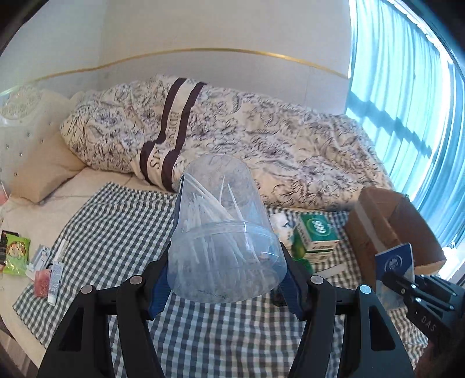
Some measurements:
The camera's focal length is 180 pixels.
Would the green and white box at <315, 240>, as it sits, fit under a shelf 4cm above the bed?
no
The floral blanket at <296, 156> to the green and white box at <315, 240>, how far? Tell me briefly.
Roughly 38.0cm in a straight line.
